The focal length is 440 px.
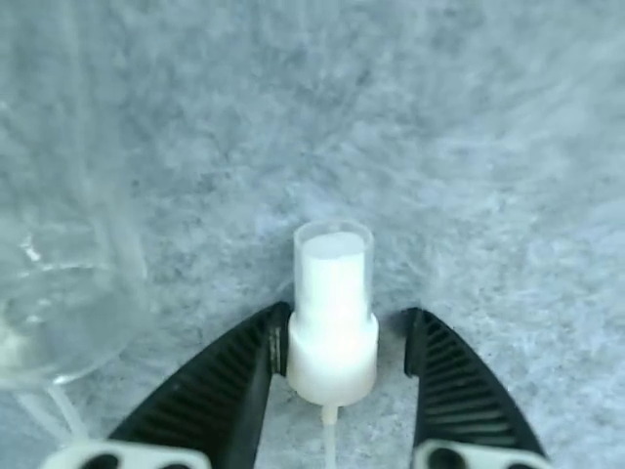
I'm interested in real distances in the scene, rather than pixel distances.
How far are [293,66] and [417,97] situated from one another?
25 millimetres

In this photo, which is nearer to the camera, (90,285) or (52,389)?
(90,285)

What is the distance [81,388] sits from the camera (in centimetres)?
14.4

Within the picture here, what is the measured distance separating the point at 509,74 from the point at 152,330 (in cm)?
11.2

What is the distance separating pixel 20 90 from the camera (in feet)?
0.305

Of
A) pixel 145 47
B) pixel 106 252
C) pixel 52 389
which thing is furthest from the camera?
pixel 52 389

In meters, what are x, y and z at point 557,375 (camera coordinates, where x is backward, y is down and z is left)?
(-0.126, 0.040, -0.067)

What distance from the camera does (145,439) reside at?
0.077 m

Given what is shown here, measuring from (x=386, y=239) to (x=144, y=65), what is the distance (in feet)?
0.212

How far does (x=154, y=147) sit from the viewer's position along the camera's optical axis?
9.8 centimetres

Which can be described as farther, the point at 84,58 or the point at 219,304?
the point at 219,304

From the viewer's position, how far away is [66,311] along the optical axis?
12.6cm

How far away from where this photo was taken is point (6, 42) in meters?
0.088

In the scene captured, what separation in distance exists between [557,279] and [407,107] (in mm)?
59

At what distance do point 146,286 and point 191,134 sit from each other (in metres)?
0.047

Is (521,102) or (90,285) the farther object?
(90,285)

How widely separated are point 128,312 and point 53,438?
0.261ft

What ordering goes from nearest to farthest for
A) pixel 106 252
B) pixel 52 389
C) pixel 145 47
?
pixel 145 47
pixel 106 252
pixel 52 389

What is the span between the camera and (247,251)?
11.1cm

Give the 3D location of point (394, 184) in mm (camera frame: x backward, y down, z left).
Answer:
(-99, -11, -16)

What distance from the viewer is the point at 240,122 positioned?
0.094 metres

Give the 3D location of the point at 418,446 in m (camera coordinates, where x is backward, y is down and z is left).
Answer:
(-0.076, 0.037, -0.016)

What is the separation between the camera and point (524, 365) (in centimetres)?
12.5
